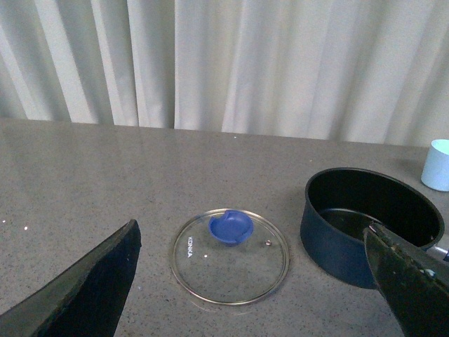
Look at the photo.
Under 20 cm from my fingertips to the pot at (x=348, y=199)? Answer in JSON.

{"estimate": false}

